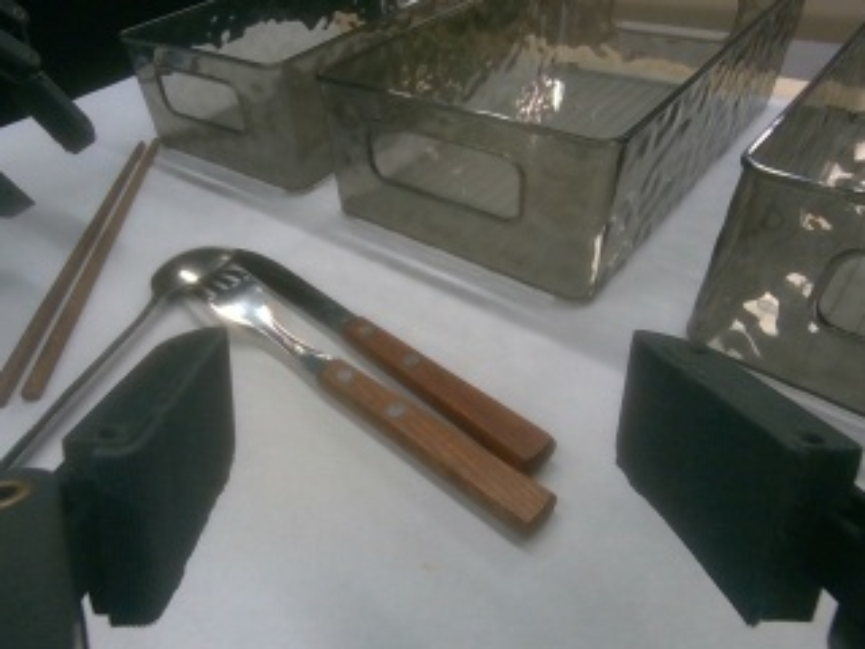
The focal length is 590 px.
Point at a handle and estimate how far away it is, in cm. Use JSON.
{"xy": [506, 493], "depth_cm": 18.2}
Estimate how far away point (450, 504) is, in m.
0.19
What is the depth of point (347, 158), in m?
0.30
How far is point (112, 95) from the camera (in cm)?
50.9
